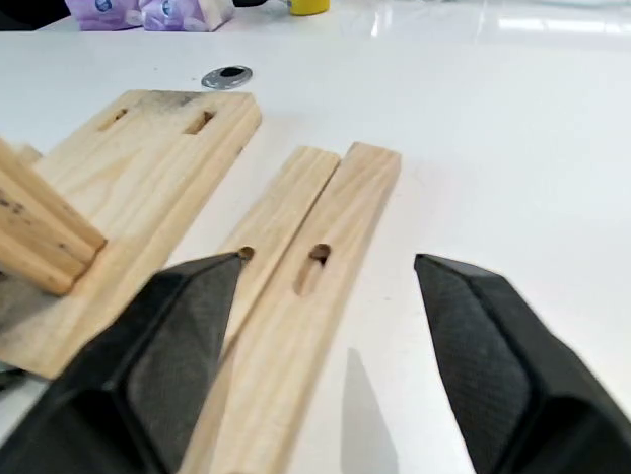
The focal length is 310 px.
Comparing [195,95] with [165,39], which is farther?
[165,39]

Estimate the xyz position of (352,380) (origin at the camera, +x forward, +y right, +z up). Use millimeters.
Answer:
(121, 15, -58)

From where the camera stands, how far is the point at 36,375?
0.136 metres

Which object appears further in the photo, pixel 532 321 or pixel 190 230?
pixel 190 230

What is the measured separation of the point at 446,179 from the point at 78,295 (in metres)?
0.211

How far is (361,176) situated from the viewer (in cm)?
18.5

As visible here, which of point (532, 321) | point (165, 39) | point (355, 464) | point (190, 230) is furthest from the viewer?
point (165, 39)

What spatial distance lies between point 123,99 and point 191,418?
0.302 m

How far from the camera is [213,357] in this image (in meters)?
0.080

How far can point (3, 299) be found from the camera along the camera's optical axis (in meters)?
0.153

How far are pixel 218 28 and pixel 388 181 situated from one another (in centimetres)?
36.4

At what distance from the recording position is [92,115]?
0.279 meters

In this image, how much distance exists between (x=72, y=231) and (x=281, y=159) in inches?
4.97

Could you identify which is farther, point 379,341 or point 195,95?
point 195,95

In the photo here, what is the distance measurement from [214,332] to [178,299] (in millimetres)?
20

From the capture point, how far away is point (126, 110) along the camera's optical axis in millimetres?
268

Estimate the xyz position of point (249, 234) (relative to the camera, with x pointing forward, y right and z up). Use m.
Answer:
(0.161, -0.035, 0.001)

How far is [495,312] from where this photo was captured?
0.197ft

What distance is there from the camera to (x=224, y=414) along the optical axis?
0.112 meters

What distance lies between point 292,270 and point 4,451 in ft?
0.369

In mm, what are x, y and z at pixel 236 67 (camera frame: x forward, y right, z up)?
(321, -79, 171)

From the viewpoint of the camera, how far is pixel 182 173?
8.09 inches

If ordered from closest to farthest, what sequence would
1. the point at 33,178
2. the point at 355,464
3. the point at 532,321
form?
the point at 532,321 < the point at 355,464 < the point at 33,178
